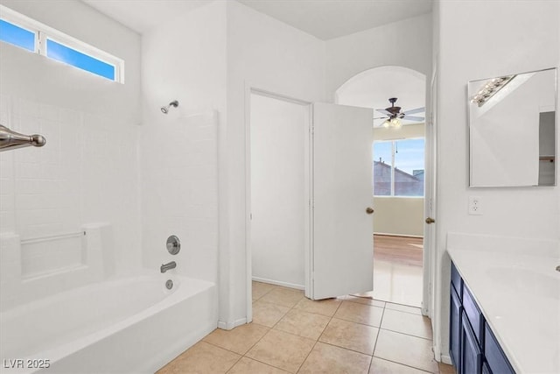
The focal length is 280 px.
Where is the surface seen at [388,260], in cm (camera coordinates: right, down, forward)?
(180, 121, 457)

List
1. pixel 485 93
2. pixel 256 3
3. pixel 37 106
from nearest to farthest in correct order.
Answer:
1. pixel 485 93
2. pixel 37 106
3. pixel 256 3

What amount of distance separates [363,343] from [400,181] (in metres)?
5.23

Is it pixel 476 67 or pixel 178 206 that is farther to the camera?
pixel 178 206

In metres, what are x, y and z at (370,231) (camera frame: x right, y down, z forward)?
(1.02, 0.50, 3.12)

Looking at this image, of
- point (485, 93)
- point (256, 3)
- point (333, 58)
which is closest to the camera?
point (485, 93)

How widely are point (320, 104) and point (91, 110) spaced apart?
2.23m

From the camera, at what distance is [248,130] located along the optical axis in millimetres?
2553

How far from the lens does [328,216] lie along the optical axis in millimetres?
2998

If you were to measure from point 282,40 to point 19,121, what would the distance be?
91.6 inches

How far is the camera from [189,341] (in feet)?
7.11

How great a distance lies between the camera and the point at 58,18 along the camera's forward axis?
2.33 metres

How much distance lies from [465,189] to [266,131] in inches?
90.6

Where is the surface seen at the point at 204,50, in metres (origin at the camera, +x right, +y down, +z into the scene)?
(-0.69, -1.24, 2.52)

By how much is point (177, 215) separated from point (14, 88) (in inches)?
60.2

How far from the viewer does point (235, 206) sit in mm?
2479

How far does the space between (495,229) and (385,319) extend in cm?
134

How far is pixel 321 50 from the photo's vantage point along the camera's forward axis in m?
3.17

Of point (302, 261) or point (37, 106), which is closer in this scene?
point (37, 106)

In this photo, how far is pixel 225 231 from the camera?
2.45 metres

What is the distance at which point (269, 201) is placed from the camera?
3.55 metres

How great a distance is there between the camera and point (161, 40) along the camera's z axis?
281 cm

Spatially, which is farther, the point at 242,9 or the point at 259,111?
the point at 259,111
